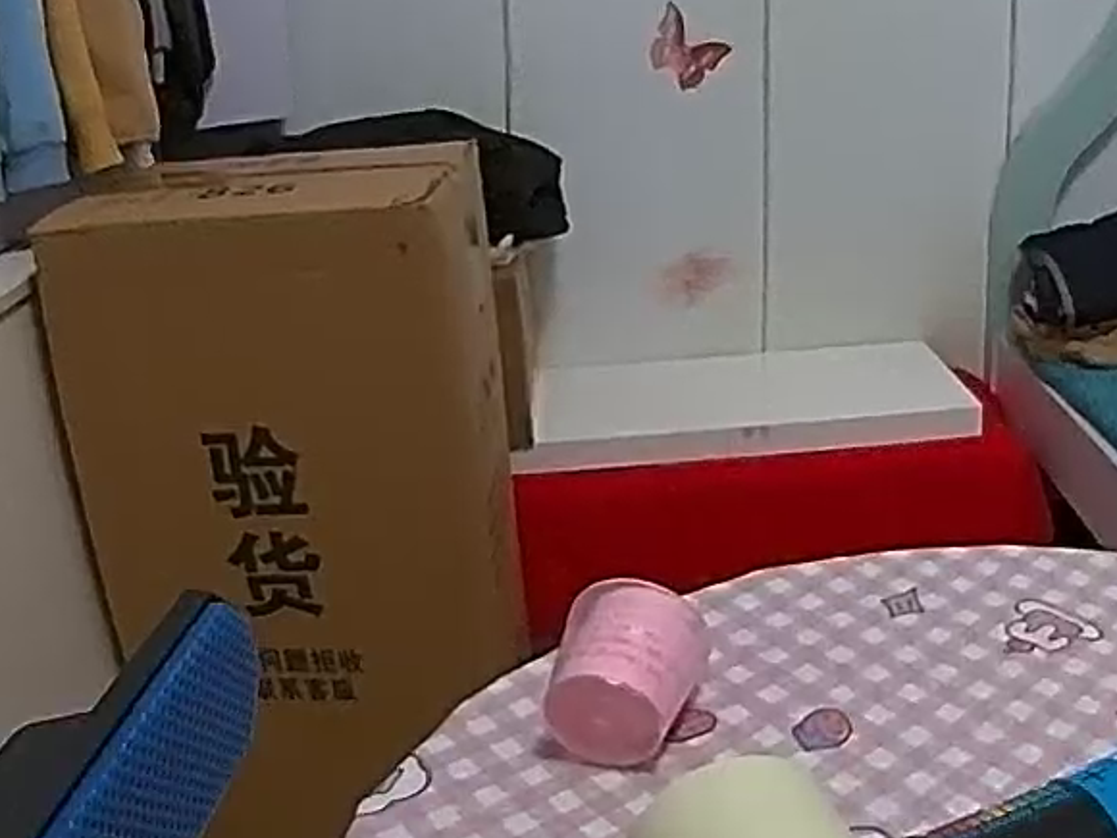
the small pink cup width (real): 6.1 cm.
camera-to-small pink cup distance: 48.5 cm.
